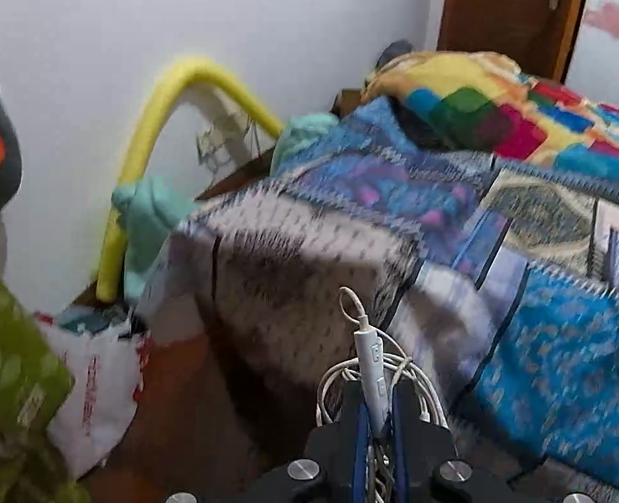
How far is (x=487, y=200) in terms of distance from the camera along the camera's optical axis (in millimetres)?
517

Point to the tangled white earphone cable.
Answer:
[374, 375]

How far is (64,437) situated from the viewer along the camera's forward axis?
0.593m

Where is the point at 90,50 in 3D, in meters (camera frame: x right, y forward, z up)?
(-0.513, 0.713, 0.456)

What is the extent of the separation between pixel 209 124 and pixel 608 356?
45.75 inches

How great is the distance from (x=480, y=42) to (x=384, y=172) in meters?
2.607

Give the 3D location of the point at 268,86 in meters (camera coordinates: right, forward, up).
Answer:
(-0.165, 1.347, 0.592)

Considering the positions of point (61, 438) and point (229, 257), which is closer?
point (229, 257)

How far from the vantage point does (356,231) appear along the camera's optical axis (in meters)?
0.390

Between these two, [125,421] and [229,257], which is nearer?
[229,257]

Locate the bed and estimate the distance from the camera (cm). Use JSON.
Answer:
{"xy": [576, 330], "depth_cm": 32.7}

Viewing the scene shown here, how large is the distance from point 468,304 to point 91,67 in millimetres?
899

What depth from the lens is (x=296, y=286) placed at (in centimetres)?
39.0

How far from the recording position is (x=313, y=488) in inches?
2.75

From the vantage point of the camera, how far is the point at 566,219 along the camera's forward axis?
479 millimetres

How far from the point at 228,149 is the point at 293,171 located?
2.833ft

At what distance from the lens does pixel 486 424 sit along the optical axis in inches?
13.05

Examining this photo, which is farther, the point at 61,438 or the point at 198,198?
the point at 198,198

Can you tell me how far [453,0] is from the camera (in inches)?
91.52
